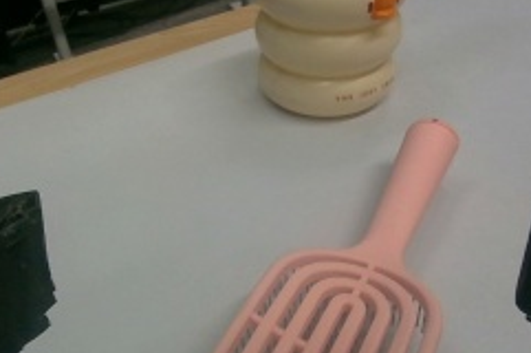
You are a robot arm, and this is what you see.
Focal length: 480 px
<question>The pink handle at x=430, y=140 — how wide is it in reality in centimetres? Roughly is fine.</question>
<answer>About 2 cm.</answer>
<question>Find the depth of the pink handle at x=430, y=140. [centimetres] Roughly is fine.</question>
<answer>About 27 cm.</answer>
